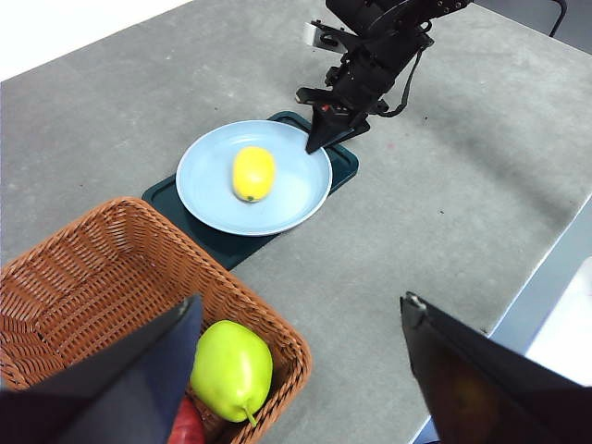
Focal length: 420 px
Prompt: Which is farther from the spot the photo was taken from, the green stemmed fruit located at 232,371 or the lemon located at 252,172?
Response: the lemon

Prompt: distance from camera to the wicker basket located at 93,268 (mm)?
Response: 475 mm

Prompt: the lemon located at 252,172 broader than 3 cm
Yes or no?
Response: yes

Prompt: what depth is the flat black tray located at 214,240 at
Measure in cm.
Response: 51.6 cm

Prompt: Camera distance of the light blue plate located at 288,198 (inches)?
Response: 21.9 in

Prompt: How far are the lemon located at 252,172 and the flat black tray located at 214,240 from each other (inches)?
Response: 3.8 in

